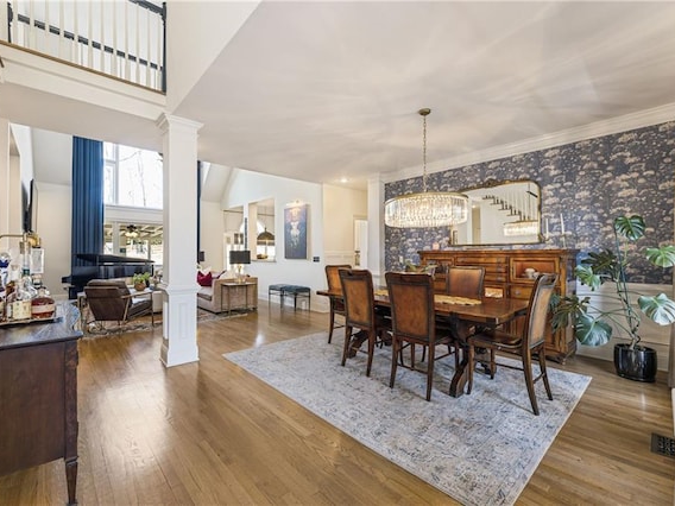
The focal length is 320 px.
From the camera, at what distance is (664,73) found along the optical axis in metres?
2.64

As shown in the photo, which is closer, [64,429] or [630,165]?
[64,429]

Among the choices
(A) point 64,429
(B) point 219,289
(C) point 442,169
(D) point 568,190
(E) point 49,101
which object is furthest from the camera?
(B) point 219,289

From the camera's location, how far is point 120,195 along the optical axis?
8909 mm

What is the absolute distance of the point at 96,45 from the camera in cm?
385

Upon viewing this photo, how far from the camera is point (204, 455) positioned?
6.38 ft

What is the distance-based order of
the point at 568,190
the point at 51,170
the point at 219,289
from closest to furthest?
the point at 568,190
the point at 219,289
the point at 51,170

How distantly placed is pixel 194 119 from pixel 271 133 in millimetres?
875

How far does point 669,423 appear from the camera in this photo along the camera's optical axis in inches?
90.5

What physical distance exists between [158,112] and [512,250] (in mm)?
4463

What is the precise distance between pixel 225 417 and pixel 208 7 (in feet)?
10.6

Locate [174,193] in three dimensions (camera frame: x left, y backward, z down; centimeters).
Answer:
(179, -345, -66)

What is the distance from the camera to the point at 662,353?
3295 mm

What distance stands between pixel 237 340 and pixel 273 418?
2226 mm

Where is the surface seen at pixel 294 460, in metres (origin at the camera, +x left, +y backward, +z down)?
(0.26, -1.91, 1.26)

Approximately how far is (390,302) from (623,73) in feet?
8.87

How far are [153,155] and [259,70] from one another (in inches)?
341

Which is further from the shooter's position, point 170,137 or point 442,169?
point 442,169

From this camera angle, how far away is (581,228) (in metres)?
3.80

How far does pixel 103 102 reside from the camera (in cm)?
311

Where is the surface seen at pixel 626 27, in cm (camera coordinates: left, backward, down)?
(-190, -210, -148)

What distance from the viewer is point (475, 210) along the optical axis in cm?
471
